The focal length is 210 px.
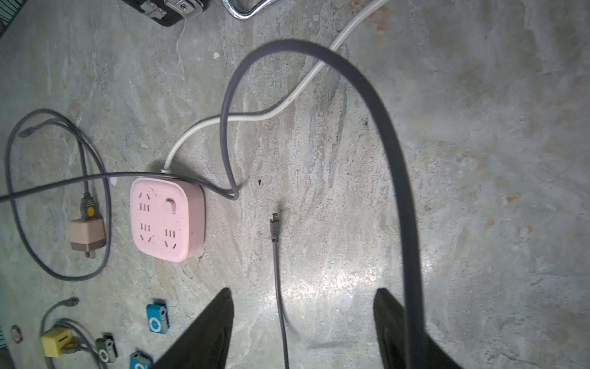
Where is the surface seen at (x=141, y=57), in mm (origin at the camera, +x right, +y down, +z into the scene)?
(-221, -162, 288)

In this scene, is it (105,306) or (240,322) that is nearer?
(240,322)

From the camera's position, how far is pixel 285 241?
250 mm

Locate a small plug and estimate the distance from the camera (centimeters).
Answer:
(274, 224), 24.9 centimeters

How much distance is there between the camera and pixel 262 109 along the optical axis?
24.3 centimetres

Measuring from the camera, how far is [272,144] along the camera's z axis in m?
0.243

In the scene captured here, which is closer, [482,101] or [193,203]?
[482,101]

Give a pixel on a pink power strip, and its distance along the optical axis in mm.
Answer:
(167, 219), 262 mm

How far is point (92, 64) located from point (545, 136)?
22.00 inches

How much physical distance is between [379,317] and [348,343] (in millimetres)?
191

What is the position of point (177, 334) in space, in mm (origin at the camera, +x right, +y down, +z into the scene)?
(-190, 219, 319)

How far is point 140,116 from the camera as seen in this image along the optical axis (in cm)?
29.9

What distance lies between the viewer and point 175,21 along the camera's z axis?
25.2cm

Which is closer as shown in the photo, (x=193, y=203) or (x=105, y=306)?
(x=193, y=203)

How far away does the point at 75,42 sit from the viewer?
0.324 metres

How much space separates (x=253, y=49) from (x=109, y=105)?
25.3 centimetres

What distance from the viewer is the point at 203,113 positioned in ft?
0.876

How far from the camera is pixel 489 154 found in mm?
184

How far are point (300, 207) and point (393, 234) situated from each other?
0.336ft
